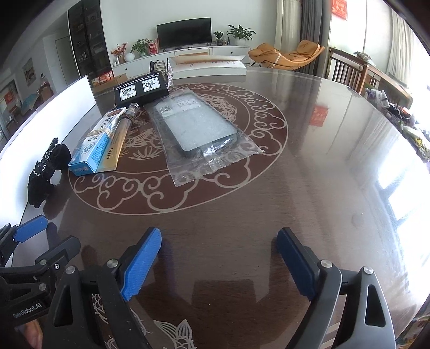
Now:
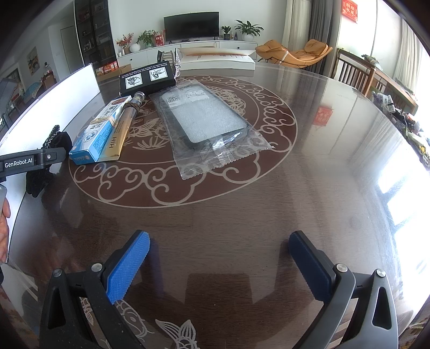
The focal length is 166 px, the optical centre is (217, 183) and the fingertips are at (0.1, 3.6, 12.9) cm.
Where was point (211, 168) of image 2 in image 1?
[202, 174]
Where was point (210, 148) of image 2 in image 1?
[201, 155]
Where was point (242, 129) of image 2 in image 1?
[232, 135]
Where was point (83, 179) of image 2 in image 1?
[82, 190]
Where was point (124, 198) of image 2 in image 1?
[122, 206]
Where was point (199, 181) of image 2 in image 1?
[192, 187]
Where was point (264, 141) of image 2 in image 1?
[254, 146]
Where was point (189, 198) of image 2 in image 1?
[183, 204]
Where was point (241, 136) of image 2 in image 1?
[231, 142]
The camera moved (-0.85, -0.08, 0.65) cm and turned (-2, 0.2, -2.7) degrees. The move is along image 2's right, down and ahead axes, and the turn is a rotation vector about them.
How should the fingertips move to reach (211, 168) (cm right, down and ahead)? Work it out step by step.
In image 1: (202, 174)
Lens distortion: small
Corrected for the turn = (202, 174) rotated by (2, -0.2, 2.7) degrees = (202, 167)
Shift in x = 202 − 211 = -9 px, too small to triangulate
Depth by eye ≈ 15.2 cm
Right of the camera = (x − centre x) × depth ÷ focal length = (211 − 217) × 15.2 ÷ 166 = -0.5 cm
Down from the camera = (y − centre y) × depth ÷ focal length = (168 − 183) × 15.2 ÷ 166 = -1.4 cm
Offset = (right, down, depth) − fingertips = (-0.5, -1.4, 15.2) − (0.1, 3.6, 12.9) = (-0.6, -5.0, 2.3) cm
Would closing now pinch that exact spot? no
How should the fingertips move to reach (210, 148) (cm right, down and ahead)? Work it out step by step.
In image 1: (201, 155)
Lens distortion: small
Corrected for the turn = (201, 155) rotated by (2, -0.2, 2.7) degrees = (202, 148)
Shift in x = 202 − 210 = -8 px, too small to triangulate
Depth by eye ≈ 15.6 cm
Right of the camera = (x − centre x) × depth ÷ focal length = (210 − 217) × 15.6 ÷ 166 = -0.7 cm
Down from the camera = (y − centre y) × depth ÷ focal length = (148 − 183) × 15.6 ÷ 166 = -3.3 cm
Offset = (right, down, depth) − fingertips = (-0.7, -3.3, 15.6) − (0.1, 3.6, 12.9) = (-0.8, -6.9, 2.7) cm
Would closing now pinch that exact spot? no
